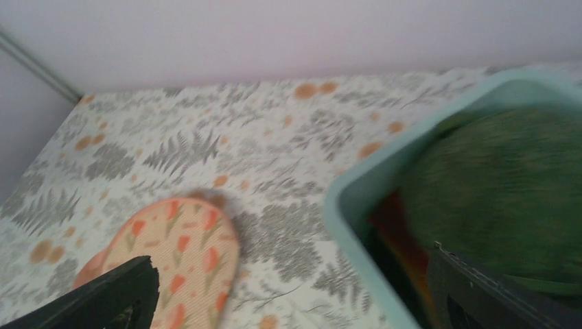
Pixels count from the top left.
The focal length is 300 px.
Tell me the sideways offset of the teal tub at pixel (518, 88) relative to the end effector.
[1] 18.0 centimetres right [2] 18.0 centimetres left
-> 1
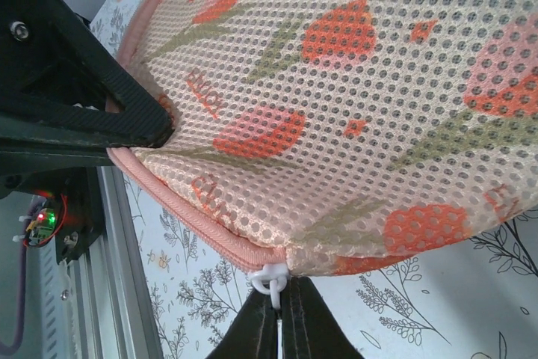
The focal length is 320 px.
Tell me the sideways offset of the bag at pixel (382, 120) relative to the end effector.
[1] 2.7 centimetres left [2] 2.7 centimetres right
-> 2
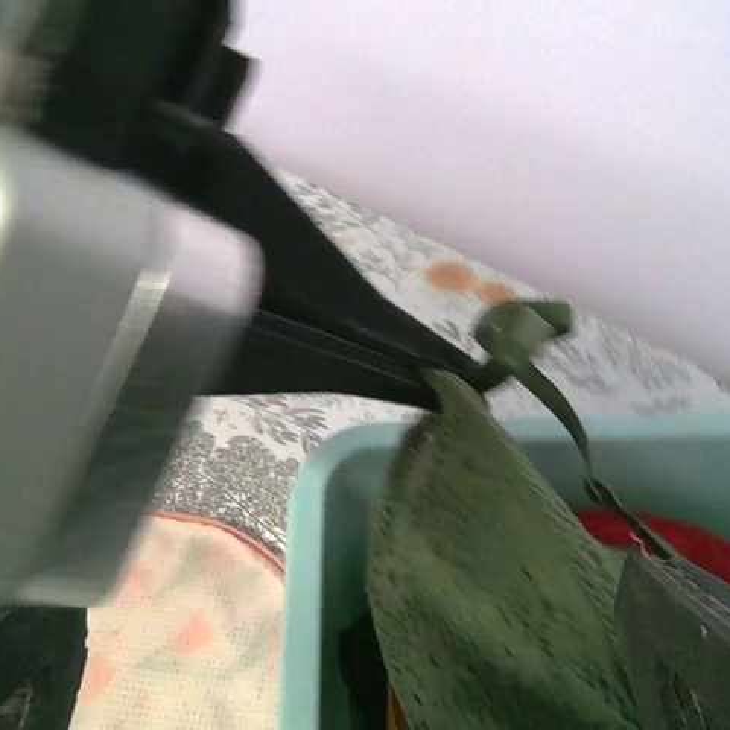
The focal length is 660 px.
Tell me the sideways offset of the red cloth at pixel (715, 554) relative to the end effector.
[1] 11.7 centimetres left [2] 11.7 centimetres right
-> 2
